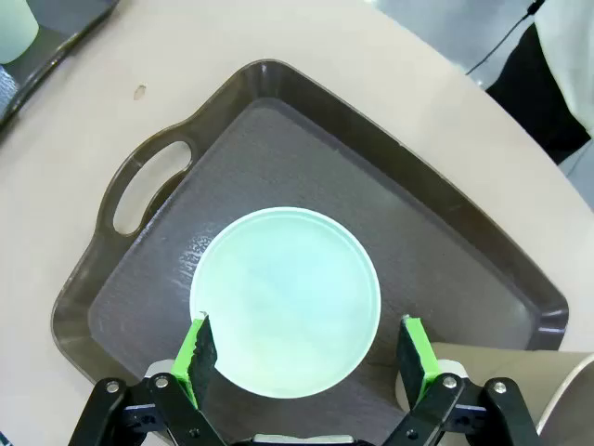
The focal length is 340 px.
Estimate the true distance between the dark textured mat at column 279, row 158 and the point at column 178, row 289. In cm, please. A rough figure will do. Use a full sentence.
The 3D distance between the dark textured mat at column 279, row 158 and the point at column 178, row 289 comes to 13 centimetres.
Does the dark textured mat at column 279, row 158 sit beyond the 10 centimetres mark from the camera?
Yes.
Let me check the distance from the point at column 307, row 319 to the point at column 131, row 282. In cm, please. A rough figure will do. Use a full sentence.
The point at column 307, row 319 and the point at column 131, row 282 are 14 centimetres apart.
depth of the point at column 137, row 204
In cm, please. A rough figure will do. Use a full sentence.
The camera sees the point at column 137, row 204 at a depth of 24 centimetres.
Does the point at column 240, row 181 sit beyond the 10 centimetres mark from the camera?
Yes.
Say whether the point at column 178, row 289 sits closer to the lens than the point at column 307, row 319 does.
No.
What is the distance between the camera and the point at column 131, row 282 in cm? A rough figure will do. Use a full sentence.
The depth of the point at column 131, row 282 is 23 centimetres.
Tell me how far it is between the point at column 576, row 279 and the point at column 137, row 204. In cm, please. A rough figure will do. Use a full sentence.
distance from the point at column 576, row 279 to the point at column 137, row 204 is roughly 45 centimetres
